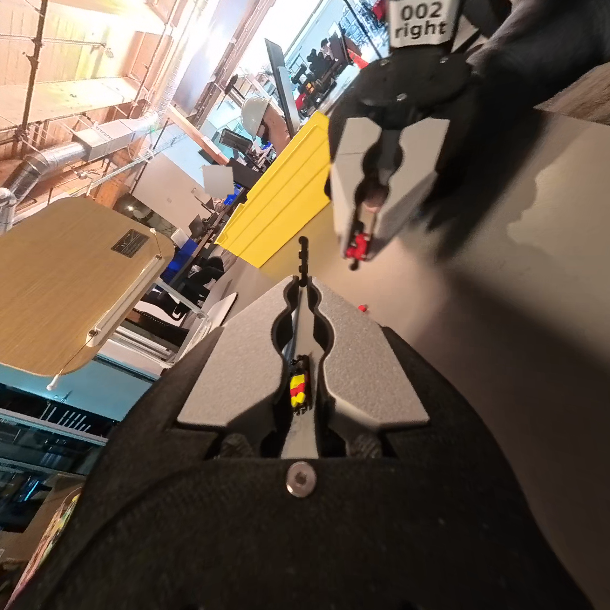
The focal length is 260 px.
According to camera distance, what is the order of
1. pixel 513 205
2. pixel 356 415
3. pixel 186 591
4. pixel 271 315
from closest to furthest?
pixel 186 591, pixel 356 415, pixel 271 315, pixel 513 205

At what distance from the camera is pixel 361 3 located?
410.7 centimetres

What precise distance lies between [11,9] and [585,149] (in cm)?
467.3

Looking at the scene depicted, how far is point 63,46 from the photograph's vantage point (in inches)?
133.69

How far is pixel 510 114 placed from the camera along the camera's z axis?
21.3 centimetres

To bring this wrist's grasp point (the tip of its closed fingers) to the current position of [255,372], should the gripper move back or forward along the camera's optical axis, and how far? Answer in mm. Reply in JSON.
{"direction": "back", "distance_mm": 74}

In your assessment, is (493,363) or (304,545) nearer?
(304,545)

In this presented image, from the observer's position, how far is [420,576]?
3.9 cm

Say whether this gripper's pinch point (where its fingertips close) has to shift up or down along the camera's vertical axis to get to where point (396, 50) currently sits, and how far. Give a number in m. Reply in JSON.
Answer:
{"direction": "up", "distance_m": 0.167}

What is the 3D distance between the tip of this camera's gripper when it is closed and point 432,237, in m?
0.126

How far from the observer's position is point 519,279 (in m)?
0.139

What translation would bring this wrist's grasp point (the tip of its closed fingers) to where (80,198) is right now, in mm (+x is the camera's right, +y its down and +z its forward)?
(-472, -209, 387)

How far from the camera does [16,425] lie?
3.761 metres

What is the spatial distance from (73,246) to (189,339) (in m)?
0.302

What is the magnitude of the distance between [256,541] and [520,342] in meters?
0.138

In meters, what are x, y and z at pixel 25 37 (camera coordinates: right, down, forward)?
(-2.950, -2.816, 2.699)

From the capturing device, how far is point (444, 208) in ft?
0.718

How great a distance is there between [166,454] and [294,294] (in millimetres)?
80

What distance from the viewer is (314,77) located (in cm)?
227.5

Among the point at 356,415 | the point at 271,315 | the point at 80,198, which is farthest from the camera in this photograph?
the point at 80,198

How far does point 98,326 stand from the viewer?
0.419 meters

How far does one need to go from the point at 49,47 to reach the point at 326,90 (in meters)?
3.822

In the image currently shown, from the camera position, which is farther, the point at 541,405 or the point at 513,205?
the point at 513,205

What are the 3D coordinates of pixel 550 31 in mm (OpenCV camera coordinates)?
(186, -207, 194)

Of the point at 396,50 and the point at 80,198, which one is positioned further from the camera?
the point at 80,198

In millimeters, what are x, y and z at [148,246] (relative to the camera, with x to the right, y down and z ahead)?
(-339, -127, 555)

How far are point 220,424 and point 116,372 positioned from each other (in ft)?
15.140
